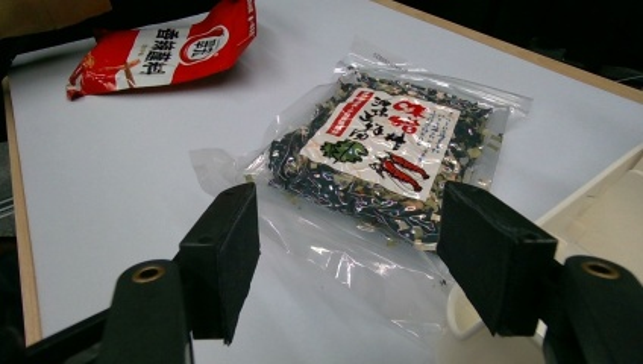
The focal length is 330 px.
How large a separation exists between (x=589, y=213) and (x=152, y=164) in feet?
1.02

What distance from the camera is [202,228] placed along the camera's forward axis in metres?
0.07

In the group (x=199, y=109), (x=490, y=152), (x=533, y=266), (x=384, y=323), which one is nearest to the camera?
(x=533, y=266)

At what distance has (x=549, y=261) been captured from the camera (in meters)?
0.07

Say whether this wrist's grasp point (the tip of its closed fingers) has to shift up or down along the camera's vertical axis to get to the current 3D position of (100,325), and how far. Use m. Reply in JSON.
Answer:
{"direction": "down", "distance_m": 0.020}

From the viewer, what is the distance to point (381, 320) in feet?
0.59

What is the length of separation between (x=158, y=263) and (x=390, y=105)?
266 mm

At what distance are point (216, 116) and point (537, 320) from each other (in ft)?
1.00

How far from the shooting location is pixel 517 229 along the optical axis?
0.07m

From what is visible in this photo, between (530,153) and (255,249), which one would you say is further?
(530,153)

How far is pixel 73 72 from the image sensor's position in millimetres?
388

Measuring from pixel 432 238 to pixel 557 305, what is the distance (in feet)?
0.47

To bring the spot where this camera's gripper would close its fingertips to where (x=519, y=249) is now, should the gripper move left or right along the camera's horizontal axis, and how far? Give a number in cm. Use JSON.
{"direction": "right", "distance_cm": 3.2}

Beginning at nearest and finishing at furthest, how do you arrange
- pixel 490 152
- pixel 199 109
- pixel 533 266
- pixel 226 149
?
pixel 533 266
pixel 490 152
pixel 226 149
pixel 199 109

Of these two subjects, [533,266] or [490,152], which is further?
[490,152]

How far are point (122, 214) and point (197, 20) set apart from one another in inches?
14.54

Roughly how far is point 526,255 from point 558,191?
0.728ft

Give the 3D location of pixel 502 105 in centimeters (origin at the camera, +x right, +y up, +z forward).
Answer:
(16.9, 7.1, 30.4)

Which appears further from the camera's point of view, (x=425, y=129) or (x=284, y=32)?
(x=284, y=32)

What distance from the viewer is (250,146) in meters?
0.29

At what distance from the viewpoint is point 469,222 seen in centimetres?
8.4

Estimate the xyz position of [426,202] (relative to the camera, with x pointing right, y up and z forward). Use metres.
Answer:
(0.071, -0.014, 0.222)

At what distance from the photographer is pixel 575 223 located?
197mm

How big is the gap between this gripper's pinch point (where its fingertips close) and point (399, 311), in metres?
0.10

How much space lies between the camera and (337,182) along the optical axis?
0.23m

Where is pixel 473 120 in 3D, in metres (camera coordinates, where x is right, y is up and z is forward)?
(0.134, 0.054, 0.287)

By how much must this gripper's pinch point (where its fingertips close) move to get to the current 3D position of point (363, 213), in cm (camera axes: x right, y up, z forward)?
(1.9, -1.4, 10.6)
